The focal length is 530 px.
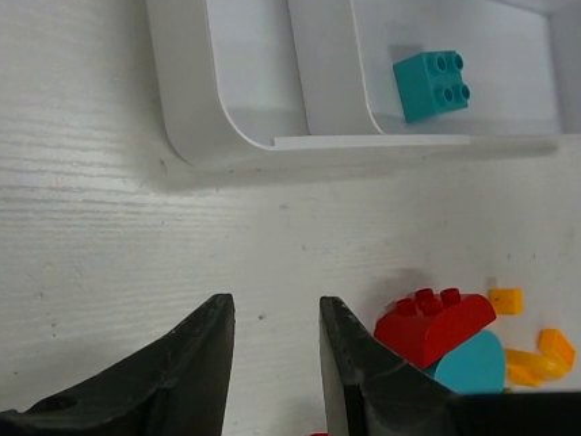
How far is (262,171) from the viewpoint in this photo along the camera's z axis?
22.8 centimetres

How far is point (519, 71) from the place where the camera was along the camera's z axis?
36.6 centimetres

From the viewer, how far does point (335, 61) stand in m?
0.22

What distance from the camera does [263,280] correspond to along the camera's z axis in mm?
222

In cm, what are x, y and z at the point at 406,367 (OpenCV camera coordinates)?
(2.1, 2.7, 9.2)

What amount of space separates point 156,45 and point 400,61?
0.13 meters

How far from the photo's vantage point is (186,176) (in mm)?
207

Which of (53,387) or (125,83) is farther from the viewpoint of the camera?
(125,83)

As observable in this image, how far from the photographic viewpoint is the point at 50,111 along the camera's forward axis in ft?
0.59

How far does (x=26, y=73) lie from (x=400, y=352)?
188mm

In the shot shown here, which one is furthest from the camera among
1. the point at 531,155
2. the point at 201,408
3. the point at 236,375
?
the point at 531,155

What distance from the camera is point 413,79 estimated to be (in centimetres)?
27.3

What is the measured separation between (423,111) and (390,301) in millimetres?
99

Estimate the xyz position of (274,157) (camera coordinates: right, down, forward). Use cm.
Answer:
(-0.6, -2.2, 19.6)

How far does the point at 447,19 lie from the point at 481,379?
208 millimetres

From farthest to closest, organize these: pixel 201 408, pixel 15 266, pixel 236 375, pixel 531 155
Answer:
pixel 531 155 → pixel 236 375 → pixel 15 266 → pixel 201 408

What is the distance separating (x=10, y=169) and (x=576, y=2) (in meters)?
0.39

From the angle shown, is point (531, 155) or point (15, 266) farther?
point (531, 155)

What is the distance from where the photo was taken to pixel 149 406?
0.07 meters

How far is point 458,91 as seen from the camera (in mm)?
276

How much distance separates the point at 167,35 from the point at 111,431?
0.16m

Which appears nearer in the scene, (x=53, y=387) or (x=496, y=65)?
(x=53, y=387)

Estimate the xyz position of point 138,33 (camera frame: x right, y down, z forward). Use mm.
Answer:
(-56, -69, 202)
